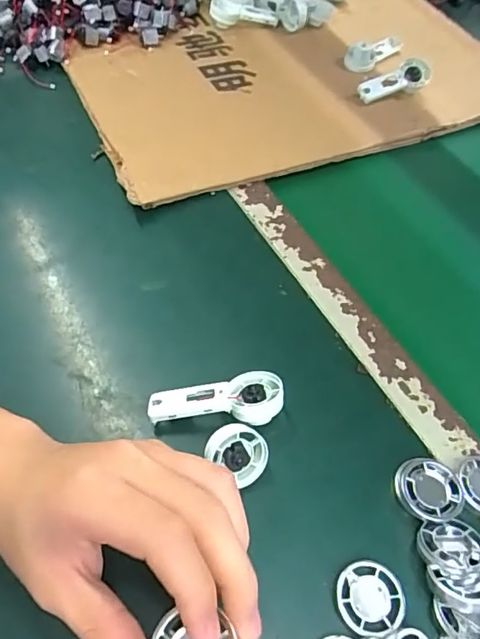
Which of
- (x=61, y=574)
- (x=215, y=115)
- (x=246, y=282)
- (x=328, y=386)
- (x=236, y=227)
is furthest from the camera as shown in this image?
(x=215, y=115)

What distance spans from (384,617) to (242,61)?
619mm

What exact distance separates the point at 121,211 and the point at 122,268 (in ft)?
0.24

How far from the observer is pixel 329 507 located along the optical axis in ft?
1.08

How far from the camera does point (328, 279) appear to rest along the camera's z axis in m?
0.46

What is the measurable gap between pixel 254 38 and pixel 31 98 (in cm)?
30.4

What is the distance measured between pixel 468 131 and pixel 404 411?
0.43 m

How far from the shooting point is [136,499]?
202 mm

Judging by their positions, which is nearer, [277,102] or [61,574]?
[61,574]

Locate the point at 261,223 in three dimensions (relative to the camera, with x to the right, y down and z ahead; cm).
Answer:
(2.1, -9.3, 49.1)

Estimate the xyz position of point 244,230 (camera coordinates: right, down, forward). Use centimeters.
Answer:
(0.4, -8.6, 48.4)

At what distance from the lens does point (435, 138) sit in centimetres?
61.1

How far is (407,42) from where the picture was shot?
2.237 feet

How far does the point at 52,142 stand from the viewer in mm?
544

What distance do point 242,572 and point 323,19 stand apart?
2.370 feet

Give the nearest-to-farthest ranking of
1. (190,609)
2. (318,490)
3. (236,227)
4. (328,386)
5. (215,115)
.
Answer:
(190,609) → (318,490) → (328,386) → (236,227) → (215,115)

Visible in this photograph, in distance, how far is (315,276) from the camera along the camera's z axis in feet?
1.50

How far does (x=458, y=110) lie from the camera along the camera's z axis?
0.60m

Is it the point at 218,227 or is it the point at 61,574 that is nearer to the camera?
the point at 61,574

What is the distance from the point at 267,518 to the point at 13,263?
302 millimetres

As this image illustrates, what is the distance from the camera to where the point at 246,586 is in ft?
0.66

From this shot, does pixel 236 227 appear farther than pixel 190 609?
Yes

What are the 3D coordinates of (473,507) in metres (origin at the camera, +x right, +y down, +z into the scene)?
(0.153, 0.123, 0.331)
